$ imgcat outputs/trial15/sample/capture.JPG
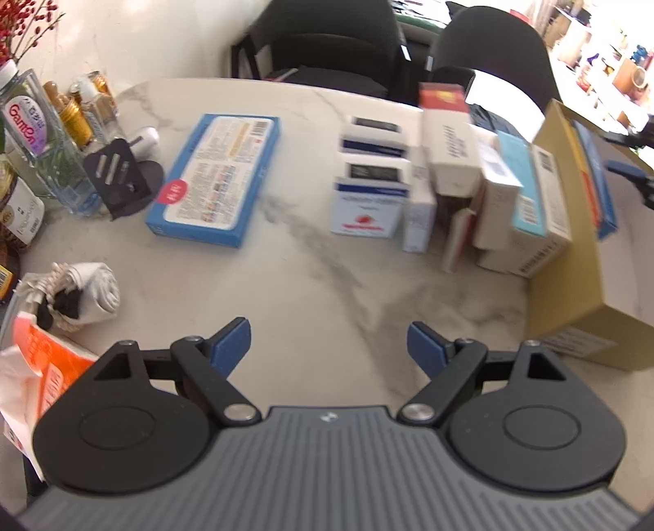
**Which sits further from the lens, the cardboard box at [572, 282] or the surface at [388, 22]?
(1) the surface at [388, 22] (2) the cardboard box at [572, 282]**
1

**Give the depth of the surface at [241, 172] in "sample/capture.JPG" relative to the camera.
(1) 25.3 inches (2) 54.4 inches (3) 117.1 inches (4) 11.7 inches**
4

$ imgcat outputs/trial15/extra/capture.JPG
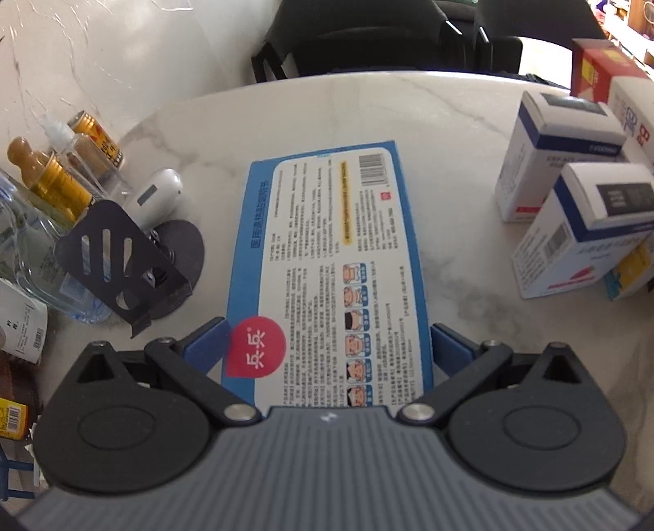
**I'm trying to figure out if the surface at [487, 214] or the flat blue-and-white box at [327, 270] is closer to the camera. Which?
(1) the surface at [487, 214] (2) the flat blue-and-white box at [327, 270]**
2

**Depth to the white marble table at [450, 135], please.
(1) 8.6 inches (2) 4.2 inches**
1

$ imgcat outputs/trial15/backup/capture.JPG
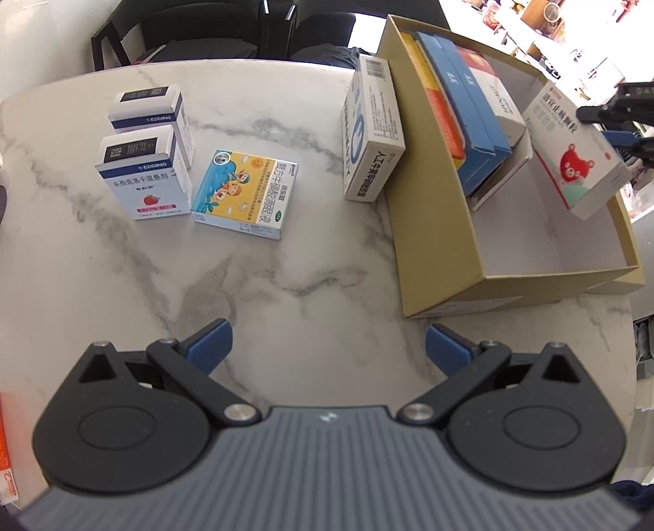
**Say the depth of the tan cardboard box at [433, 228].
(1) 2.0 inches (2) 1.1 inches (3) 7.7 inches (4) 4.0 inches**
3

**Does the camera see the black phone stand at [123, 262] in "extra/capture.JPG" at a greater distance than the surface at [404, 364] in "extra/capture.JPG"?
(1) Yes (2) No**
1

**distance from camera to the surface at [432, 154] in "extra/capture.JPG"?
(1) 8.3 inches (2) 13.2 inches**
1

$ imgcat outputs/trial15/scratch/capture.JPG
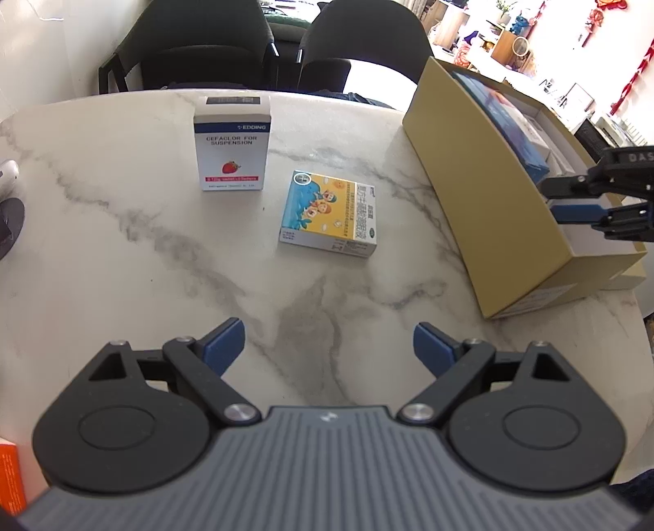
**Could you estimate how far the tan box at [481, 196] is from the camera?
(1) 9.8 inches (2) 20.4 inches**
1

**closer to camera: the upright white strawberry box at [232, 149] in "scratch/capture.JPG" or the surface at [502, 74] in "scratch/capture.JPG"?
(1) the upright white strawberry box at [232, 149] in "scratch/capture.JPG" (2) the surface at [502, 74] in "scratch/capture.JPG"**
1

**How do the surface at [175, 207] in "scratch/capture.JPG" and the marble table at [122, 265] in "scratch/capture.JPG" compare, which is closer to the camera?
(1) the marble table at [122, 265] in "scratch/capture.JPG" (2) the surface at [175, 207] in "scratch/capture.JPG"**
1

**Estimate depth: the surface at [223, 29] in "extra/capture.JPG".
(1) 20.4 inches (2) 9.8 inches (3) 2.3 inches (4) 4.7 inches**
1

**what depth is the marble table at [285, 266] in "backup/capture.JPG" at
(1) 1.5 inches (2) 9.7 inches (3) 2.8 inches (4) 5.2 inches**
2

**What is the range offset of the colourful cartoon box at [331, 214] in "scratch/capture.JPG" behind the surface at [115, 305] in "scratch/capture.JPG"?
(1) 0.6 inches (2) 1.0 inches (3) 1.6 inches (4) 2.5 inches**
4

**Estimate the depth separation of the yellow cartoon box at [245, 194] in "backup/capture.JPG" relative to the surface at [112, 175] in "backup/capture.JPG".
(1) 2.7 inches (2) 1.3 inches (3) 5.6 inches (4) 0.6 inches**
1

